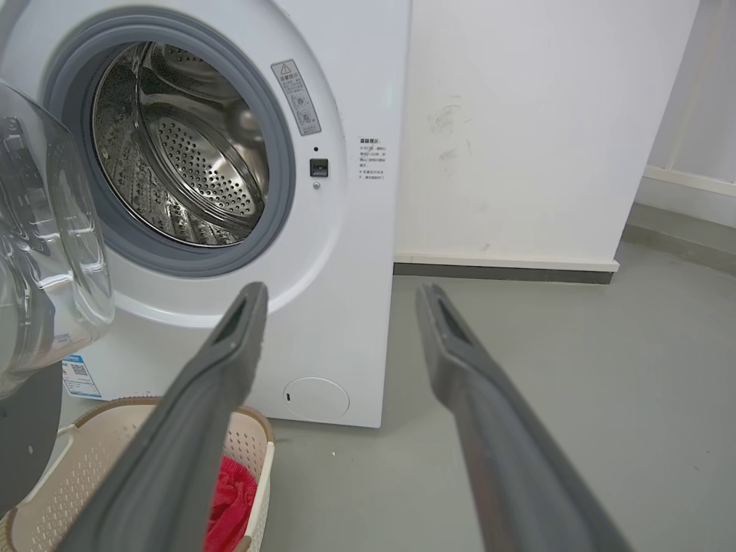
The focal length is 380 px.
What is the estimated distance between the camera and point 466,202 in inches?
42.26

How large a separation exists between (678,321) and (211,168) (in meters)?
1.231

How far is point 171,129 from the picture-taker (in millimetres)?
796

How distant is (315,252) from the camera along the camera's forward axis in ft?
1.696

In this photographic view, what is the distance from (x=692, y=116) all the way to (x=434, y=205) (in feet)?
3.281

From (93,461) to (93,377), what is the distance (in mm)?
188

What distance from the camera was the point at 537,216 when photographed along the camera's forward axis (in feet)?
3.562

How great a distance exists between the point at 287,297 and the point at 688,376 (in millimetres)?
888

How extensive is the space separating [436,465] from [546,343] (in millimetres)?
450

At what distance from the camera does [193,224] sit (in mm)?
802

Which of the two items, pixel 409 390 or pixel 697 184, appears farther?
pixel 697 184

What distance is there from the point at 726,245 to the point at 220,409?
69.10 inches

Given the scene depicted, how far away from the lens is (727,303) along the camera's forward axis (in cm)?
110.7

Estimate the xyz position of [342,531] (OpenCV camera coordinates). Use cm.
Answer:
(-3.9, 38.0, 55.8)

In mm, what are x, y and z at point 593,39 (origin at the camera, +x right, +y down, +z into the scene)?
(501, -529, 869)

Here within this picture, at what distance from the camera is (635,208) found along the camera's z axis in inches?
60.31

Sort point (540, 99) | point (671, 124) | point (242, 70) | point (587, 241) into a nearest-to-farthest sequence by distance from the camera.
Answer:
point (242, 70)
point (540, 99)
point (587, 241)
point (671, 124)

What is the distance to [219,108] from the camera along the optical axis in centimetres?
76.4

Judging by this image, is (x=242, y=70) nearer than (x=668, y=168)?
Yes

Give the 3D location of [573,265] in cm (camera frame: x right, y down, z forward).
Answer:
(58.7, -3.0, 114.2)

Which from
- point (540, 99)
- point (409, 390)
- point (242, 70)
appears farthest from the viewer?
point (540, 99)

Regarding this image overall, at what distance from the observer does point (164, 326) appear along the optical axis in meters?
0.579

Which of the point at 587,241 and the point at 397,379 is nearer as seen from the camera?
the point at 397,379
